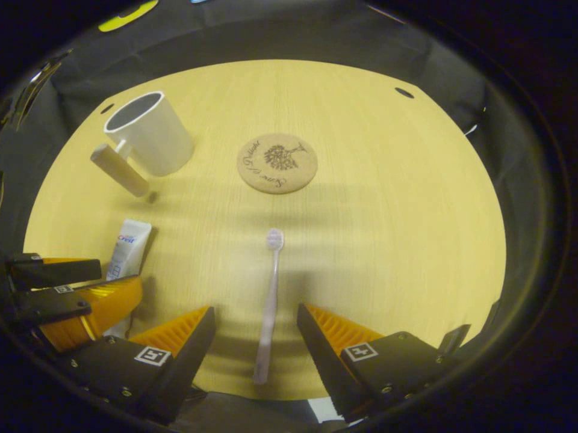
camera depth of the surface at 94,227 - 0.16 m
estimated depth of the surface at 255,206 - 0.19 m
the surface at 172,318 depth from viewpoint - 0.14 m
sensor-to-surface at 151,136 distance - 0.13 m
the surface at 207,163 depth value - 0.21 m
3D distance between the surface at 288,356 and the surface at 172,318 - 0.12 m
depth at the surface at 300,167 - 0.21 m
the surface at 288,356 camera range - 0.14 m
